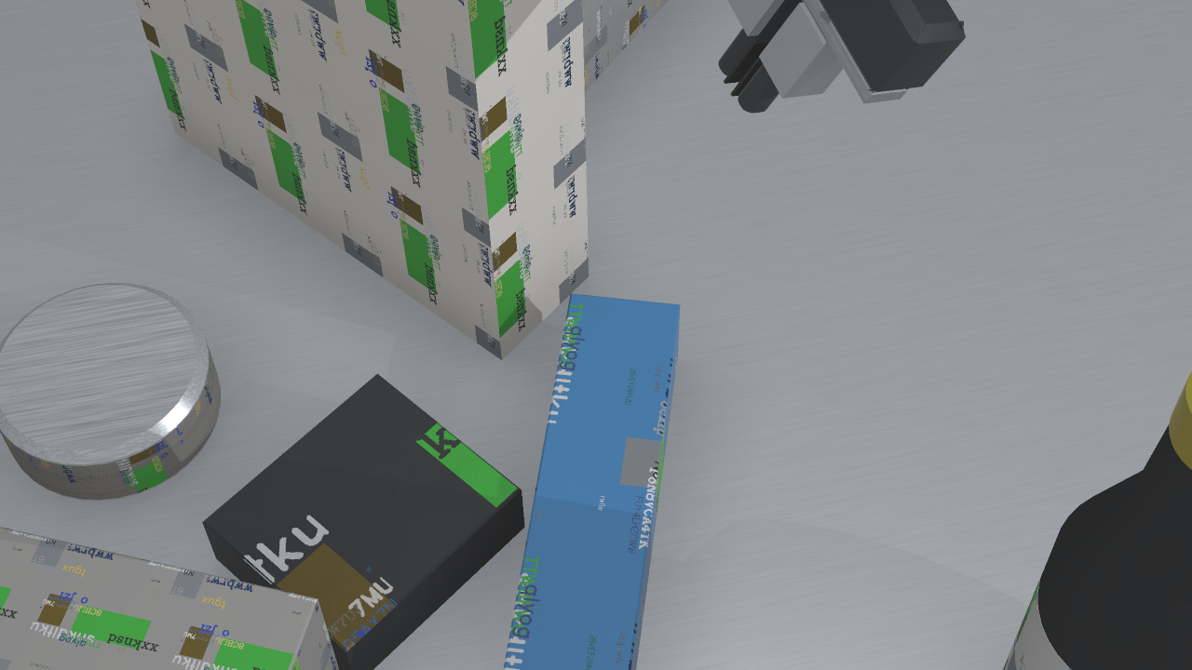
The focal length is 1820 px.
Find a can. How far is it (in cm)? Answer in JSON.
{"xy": [107, 391], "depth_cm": 69.3}
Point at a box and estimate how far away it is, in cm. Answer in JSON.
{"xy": [370, 521], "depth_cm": 66.5}
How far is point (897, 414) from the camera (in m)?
0.724
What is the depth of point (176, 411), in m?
0.689
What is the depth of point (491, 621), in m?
0.674
